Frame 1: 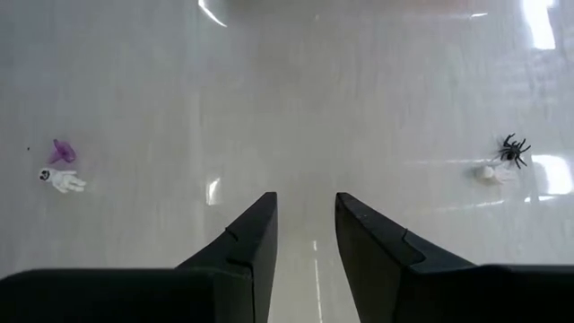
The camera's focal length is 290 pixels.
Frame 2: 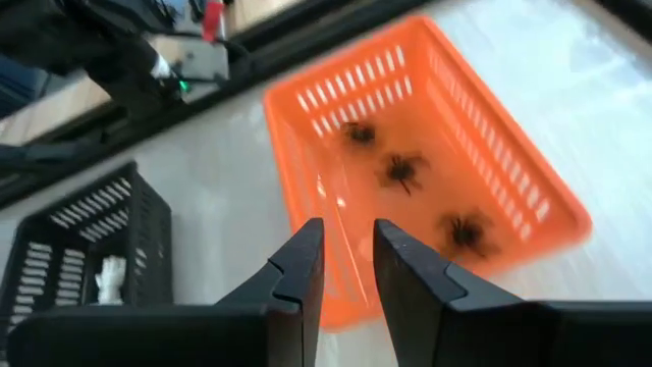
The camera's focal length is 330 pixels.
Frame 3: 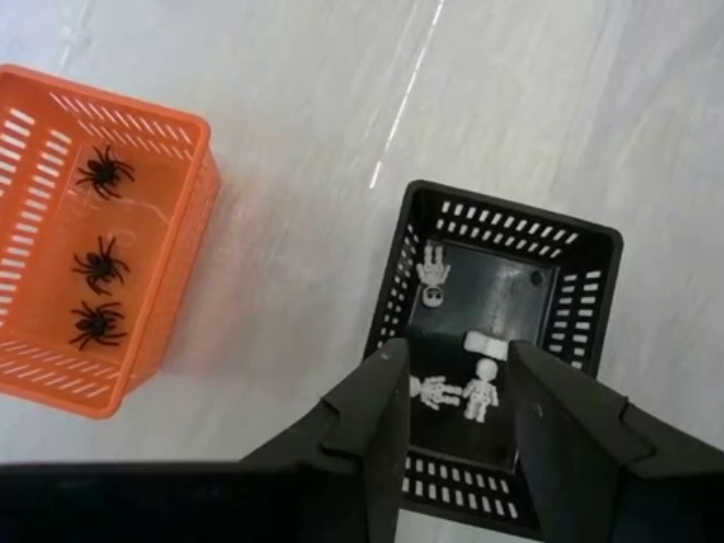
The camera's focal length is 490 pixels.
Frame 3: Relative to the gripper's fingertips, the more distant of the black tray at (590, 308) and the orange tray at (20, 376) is the orange tray.
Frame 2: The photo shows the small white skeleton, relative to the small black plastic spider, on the left.
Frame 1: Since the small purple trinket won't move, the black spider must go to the left in the image to meet it.
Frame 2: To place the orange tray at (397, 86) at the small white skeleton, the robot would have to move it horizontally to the left in the image.
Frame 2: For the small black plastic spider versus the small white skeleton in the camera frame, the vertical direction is up.
